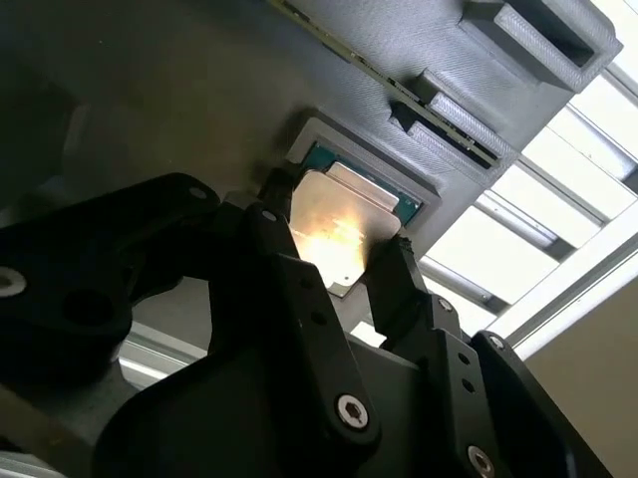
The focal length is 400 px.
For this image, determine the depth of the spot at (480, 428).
Close to 2.9 inches.
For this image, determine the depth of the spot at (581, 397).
Close to 14.9 inches.
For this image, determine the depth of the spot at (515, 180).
Close to 6.3 inches.
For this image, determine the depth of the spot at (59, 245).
Close to 2.8 inches.
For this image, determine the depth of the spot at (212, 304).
Close to 4.0 inches.
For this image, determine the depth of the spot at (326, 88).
Close to 5.3 inches.
